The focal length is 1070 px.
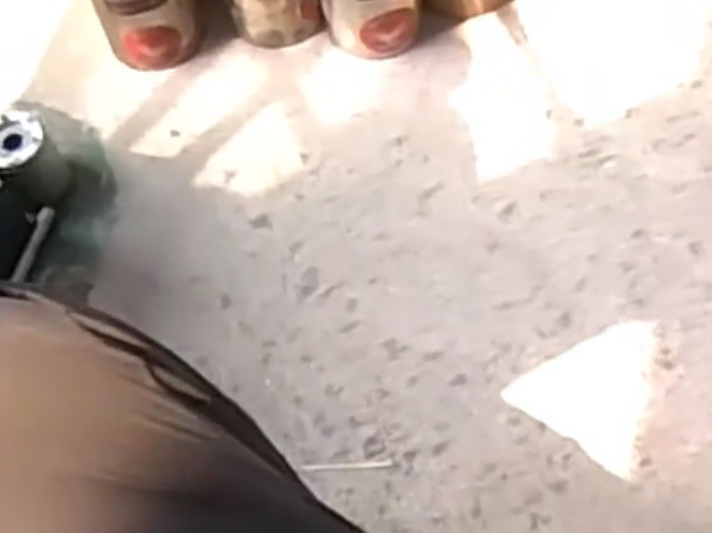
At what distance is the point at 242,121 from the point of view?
94.0 centimetres

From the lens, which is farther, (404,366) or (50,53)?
(50,53)

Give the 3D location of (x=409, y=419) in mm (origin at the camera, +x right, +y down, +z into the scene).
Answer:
(40, 115, 814)

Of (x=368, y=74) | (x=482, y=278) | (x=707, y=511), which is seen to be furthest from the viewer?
(x=368, y=74)

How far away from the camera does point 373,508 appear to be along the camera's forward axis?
31.00 inches

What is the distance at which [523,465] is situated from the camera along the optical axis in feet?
2.592

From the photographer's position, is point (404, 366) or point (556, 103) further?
point (556, 103)

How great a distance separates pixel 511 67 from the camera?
94.1 cm

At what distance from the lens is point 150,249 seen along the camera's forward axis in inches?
34.99

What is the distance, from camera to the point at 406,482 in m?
0.794

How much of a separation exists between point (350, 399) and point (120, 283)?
0.212m

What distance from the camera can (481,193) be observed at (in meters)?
0.888

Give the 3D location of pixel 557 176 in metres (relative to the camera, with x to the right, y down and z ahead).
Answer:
(0.168, -0.075, 0.892)

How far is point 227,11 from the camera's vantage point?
966 millimetres

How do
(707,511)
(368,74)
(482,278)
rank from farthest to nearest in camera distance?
1. (368,74)
2. (482,278)
3. (707,511)

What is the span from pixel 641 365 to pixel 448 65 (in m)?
0.314

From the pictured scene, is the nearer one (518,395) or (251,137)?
(518,395)

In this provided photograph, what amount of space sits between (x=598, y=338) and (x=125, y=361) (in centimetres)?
53.8

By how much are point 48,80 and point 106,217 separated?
16.1 centimetres

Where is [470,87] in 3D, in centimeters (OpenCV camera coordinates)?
(10.0, -15.6, 93.2)

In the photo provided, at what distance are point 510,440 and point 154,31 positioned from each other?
0.462 meters

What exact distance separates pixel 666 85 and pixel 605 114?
6.0cm

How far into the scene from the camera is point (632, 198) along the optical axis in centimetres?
87.7
